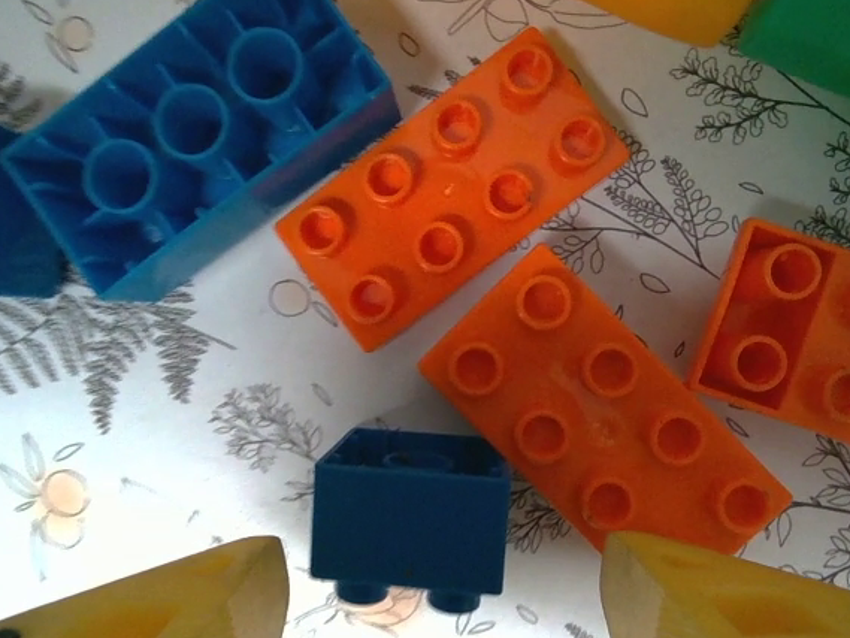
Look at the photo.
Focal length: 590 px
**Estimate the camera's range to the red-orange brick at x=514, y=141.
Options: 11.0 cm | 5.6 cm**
11.0 cm

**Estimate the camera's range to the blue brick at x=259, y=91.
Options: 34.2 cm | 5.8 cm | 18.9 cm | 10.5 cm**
10.5 cm

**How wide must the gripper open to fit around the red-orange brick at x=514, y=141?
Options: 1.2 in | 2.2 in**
1.2 in

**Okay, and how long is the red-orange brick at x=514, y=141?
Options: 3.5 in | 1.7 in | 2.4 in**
2.4 in

